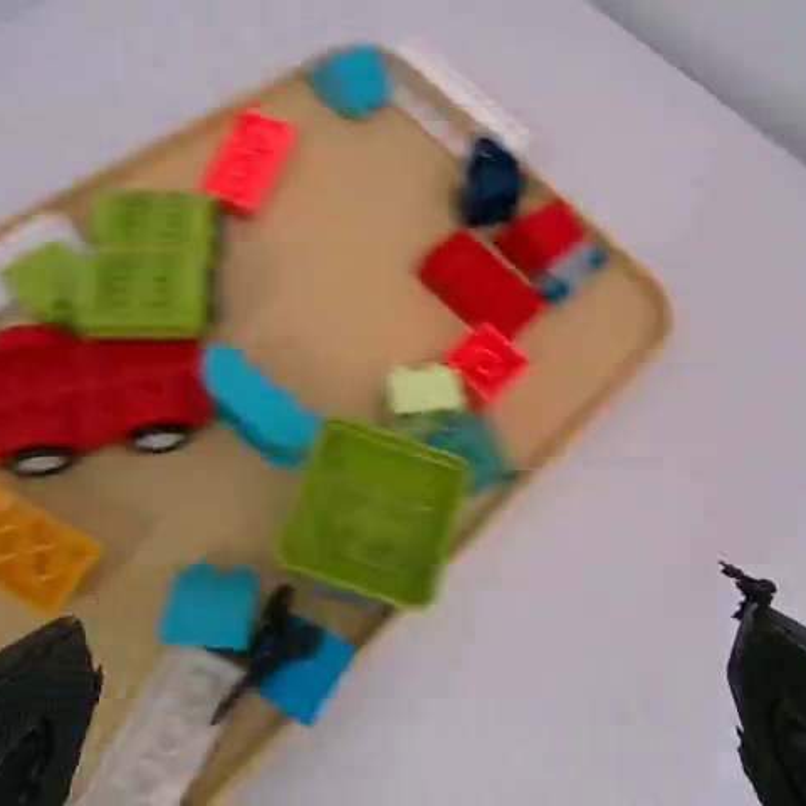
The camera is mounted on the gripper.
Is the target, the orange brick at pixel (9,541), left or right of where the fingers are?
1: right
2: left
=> 2
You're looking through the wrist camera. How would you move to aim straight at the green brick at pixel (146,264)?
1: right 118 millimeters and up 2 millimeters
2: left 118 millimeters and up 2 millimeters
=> 2
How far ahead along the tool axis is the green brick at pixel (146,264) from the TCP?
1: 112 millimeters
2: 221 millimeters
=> 2
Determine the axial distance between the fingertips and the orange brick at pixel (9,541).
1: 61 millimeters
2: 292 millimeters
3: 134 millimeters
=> 3
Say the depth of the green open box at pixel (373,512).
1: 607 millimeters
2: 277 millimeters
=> 2
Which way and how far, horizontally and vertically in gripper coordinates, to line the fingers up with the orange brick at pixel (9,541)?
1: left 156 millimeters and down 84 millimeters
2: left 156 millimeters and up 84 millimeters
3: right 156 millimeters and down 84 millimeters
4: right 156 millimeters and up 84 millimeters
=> 1
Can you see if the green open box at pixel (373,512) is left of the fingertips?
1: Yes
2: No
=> 1
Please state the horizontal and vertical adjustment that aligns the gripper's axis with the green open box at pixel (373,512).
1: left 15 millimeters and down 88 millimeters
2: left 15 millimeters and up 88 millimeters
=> 1
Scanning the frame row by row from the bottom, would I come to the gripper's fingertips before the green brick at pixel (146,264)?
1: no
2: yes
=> 2
